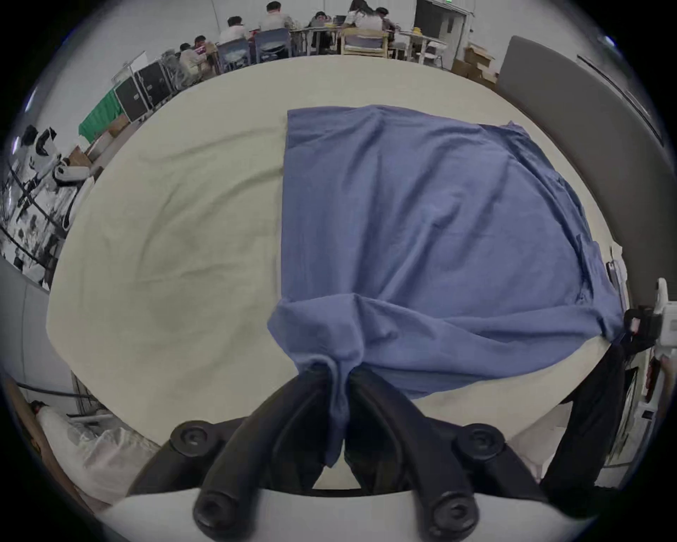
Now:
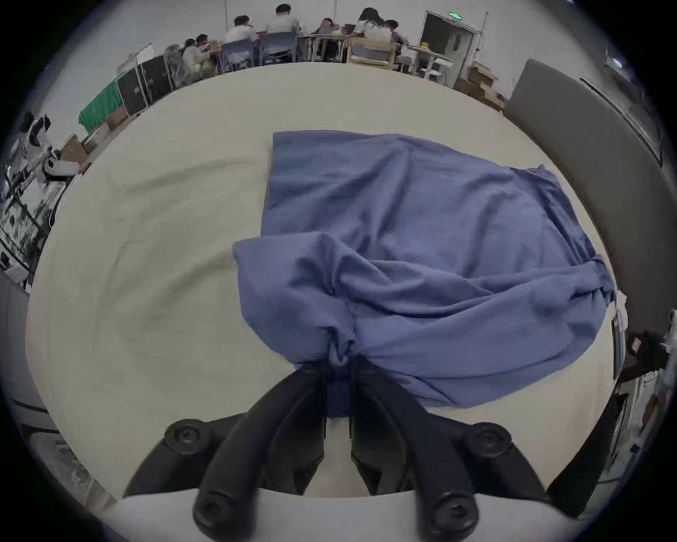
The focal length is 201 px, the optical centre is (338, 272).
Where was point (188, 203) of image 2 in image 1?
[231, 151]
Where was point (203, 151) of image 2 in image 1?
[234, 124]
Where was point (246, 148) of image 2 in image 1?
[268, 119]
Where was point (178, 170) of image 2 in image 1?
[216, 137]
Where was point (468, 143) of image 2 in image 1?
[442, 108]
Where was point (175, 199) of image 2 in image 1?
[219, 151]
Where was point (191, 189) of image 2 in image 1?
[231, 144]
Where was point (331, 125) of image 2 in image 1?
[329, 102]
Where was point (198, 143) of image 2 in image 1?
[228, 120]
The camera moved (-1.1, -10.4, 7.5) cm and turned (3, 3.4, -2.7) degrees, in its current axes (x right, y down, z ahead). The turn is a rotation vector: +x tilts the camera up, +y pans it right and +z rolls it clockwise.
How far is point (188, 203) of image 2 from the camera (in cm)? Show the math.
Same point in image 1: (231, 151)
Lens distortion: too large to triangulate
Depth ≈ 16.3 cm
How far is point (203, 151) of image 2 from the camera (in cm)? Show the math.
Same point in image 1: (234, 124)
Lens distortion: too large to triangulate
Depth ≈ 20.6 cm
